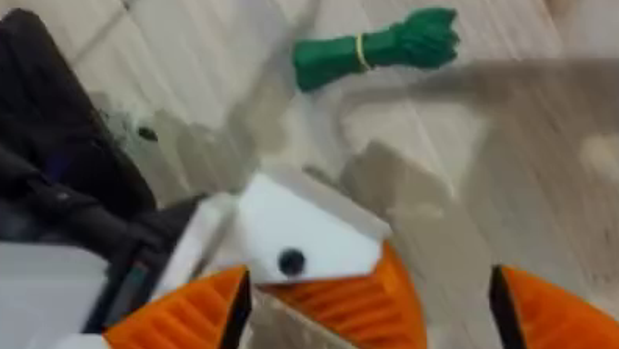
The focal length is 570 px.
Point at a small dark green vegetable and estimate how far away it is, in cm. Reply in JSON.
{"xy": [375, 47], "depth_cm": 32.5}
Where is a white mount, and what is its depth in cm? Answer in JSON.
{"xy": [304, 233], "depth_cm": 19.4}
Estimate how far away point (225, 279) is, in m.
0.169
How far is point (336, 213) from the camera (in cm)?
19.6
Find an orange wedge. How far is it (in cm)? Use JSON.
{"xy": [352, 312], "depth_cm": 21.2}
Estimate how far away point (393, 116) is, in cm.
35.8
